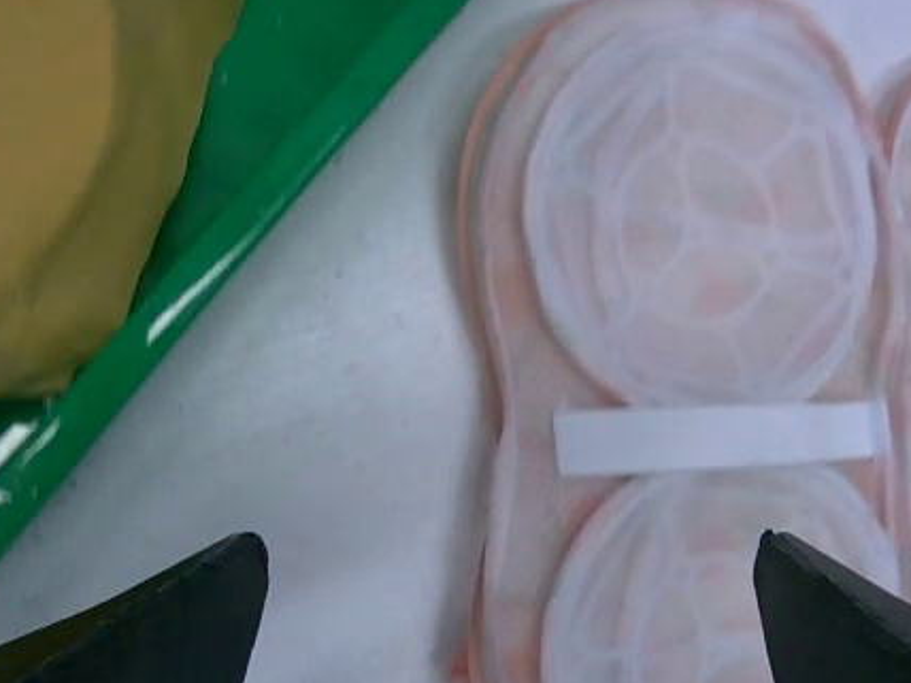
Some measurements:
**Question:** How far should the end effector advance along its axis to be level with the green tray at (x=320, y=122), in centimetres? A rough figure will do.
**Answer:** 11 cm

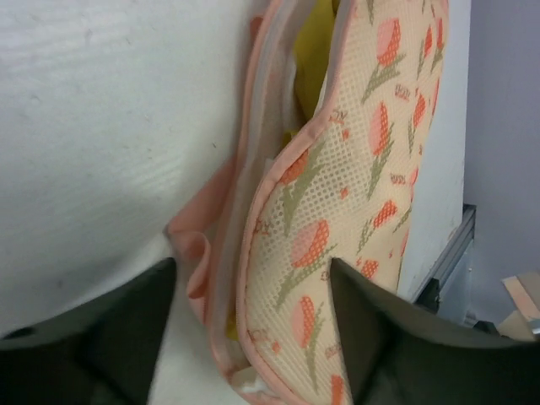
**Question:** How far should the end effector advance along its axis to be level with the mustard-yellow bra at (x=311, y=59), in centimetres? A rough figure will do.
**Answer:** 11 cm

